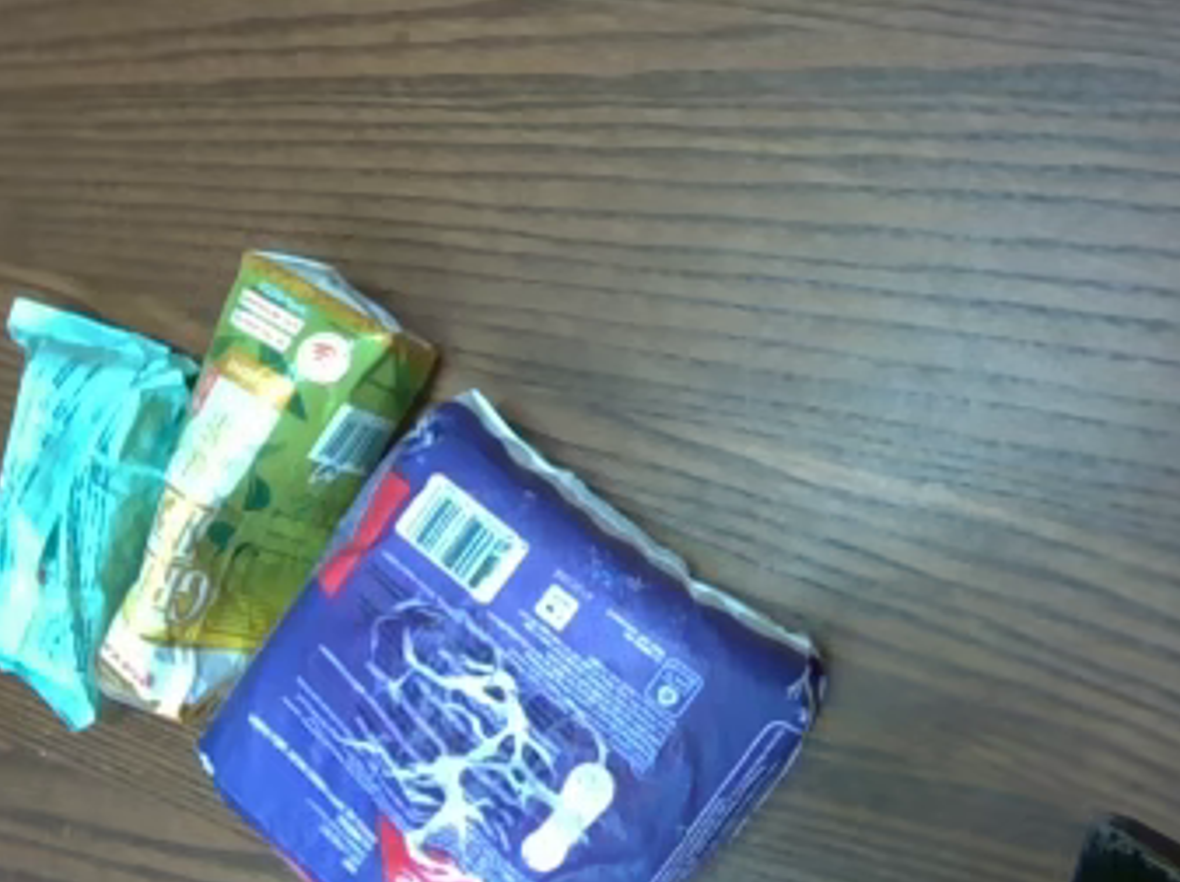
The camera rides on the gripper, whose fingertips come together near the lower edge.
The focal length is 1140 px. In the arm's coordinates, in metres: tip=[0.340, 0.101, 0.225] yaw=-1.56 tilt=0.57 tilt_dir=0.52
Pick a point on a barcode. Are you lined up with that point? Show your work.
Barcode: at (446, 523)
Where the gripper would land: (745, 653)
Offset right in the picture ≈ -0.075 m
Offset up in the picture ≈ 0.031 m
Picture right, in the arm's axes = (cos(yaw), sin(yaw)) = (cos(-1.56), sin(-1.56)) = (0.011, -1.000)
Picture up, in the arm's axes = (-sin(yaw), cos(yaw)) = (1.000, 0.011)
Move = offset right · picture right + offset up · picture up = -0.075 · (0.011, -1.000) + 0.031 · (1.000, 0.011) = (0.030, 0.075) m
New position = tip + move = (0.340, 0.101) + (0.030, 0.075) = (0.370, 0.176) m
Distance to move = √(0.030² + 0.075²) = 0.081 m
Lined up (within 0.02 m)? 0.081 ≥ 0.02, so no
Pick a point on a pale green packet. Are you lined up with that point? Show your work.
Pale green packet: at (26, 586)
Where the gripper would land: (745, 653)
Offset right in the picture ≈ -0.224 m
Offset up in the picture ≈ 0.010 m
Picture right, in the arm's axes = (cos(yaw), sin(yaw)) = (cos(-1.56), sin(-1.56)) = (0.011, -1.000)
Picture up, in the arm's axes = (-sin(yaw), cos(yaw)) = (1.000, 0.011)
Move = offset right · picture right + offset up · picture up = -0.224 · (0.011, -1.000) + 0.010 · (1.000, 0.011) = (0.008, 0.224) m
New position = tip + move = (0.340, 0.101) + (0.008, 0.224) = (0.348, 0.325) m
Distance to move = √(0.008² + 0.224²) = 0.224 m
Lined up (within 0.02 m)? 0.224 ≥ 0.02, so no
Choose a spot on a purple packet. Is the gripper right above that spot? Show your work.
Purple packet: at (509, 726)
Where the gripper would land: (745, 653)
Offset right in the picture ≈ -0.056 m
Offset up in the picture ≈ -0.018 m
Picture right, in the arm's axes = (cos(yaw), sin(yaw)) = (cos(-1.56), sin(-1.56)) = (0.011, -1.000)
Picture up, in the arm's axes = (-sin(yaw), cos(yaw)) = (1.000, 0.011)
Move = offset right · picture right + offset up · picture up = -0.056 · (0.011, -1.000) + (-0.018) · (1.000, 0.011) = (-0.019, 0.056) m
New position = tip + move = (0.340, 0.101) + (-0.019, 0.056) = (0.321, 0.157) m
Distance to move = √((-0.019)² + 0.056²) = 0.059 m
Lined up (within 0.02 m)? 0.059 ≥ 0.02, so no
